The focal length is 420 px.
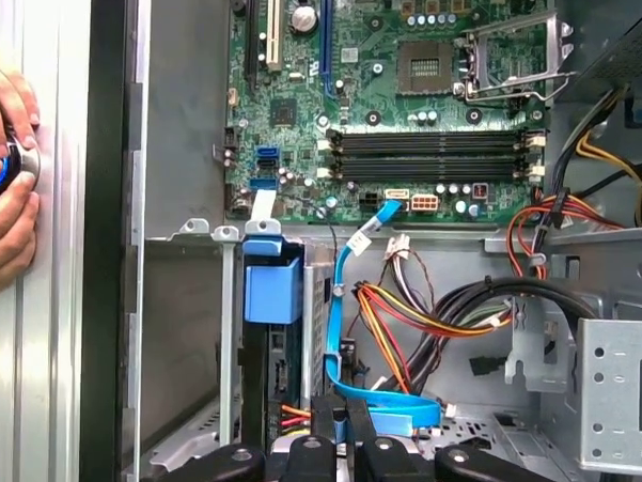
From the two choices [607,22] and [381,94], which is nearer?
[607,22]

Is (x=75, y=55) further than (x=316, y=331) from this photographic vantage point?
Yes

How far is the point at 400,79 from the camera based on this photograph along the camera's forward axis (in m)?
0.326

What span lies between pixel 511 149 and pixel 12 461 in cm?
52.0

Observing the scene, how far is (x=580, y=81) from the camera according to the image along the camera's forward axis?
0.283m

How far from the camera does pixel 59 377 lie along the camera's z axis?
38.8 centimetres

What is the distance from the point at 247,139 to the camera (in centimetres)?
34.5

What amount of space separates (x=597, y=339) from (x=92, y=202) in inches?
8.83

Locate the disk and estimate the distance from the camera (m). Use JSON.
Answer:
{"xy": [272, 342], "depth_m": 0.198}

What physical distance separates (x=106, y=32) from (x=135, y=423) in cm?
18.2

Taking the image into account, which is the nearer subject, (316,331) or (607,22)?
(316,331)

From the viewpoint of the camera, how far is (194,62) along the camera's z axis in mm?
301

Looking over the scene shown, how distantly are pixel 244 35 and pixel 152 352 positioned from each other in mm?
258

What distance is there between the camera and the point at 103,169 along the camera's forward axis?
19.3 cm

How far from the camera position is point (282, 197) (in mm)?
338

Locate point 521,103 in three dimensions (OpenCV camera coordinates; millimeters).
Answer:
(146, -100, 309)

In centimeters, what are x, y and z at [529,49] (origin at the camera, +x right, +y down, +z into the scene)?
(15.3, -14.0, 31.3)

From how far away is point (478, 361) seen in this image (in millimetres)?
323
